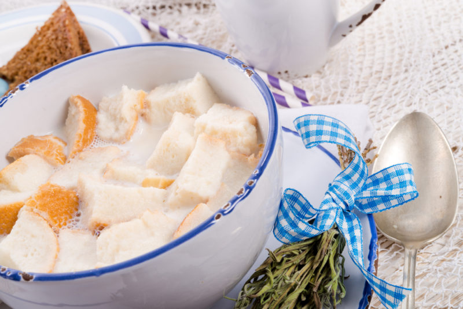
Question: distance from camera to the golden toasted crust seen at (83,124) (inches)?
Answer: 15.4 inches.

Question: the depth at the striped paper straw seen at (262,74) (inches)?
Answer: 19.1 inches.

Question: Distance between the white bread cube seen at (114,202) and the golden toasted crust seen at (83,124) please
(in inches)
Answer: 2.5 inches.

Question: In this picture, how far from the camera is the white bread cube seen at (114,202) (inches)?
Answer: 13.6 inches.

